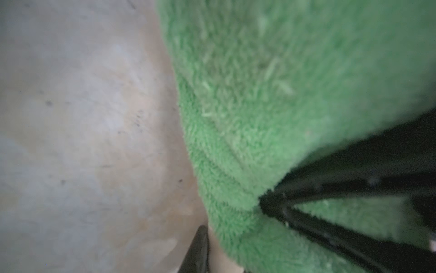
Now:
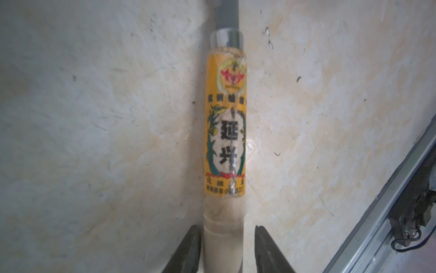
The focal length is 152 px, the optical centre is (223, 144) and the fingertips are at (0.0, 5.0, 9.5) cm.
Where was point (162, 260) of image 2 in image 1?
out of view
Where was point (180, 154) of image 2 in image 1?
[168, 231]
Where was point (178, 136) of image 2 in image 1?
[166, 215]
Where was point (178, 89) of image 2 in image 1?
[165, 172]
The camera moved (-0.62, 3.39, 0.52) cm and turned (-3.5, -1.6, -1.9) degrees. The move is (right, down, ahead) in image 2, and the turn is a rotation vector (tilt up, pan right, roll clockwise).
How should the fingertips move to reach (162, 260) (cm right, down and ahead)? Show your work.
Match in image 1: out of view, so can't triangulate
Depth by eye: about 8.6 cm
Right of the camera: about -3.5 cm
Down from the camera: about 6.1 cm
From the fingertips = (right, down, depth) - fingertips = (-3.5, 6.1, 8.6) - (0.0, 5.0, 9.5) = (-3.5, 1.1, -0.9) cm
Between the fingers? maybe
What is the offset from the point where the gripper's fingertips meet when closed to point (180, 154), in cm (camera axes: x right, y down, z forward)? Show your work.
Match in image 1: (168, 231)
Lens distortion: small, but non-square pixels can throw off triangulation
Depth by eye: about 8.3 cm
Right of the camera = (x - centre x) * depth / focal length = (180 - 223) * 8.3 / 152 = -2.3 cm
Down from the camera = (y - centre y) * depth / focal length = (154 - 144) * 8.3 / 152 = 0.5 cm
From the fingertips = (right, down, depth) - fingertips = (-2.3, 0.5, 8.3) - (0.0, 5.0, 9.5) = (-2.3, -4.5, -1.2) cm
Between the fingers? no
